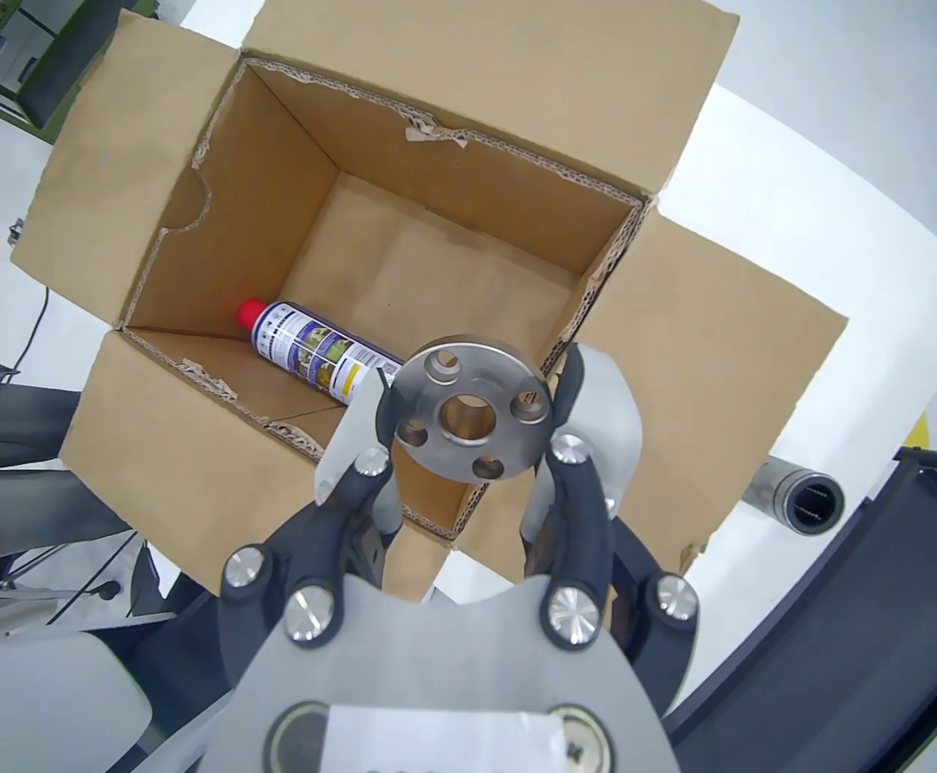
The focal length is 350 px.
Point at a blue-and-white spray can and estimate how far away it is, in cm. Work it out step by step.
Location: (322, 347)
Edge pixels: (299, 378), (328, 323)
Apparent size = √((328 - 299)² + (378 - 323)²) = 62 px
True size ≈ 5.9 cm
Depth = focal length · true size / apparent size = 350 · 5.9 / 62 = 33.3 cm
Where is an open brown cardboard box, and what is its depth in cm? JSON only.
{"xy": [439, 241], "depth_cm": 36.6}
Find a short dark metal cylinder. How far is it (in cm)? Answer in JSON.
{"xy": [798, 498], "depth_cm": 27.2}
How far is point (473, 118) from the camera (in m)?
0.204
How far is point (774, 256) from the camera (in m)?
0.316
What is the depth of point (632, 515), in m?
0.194
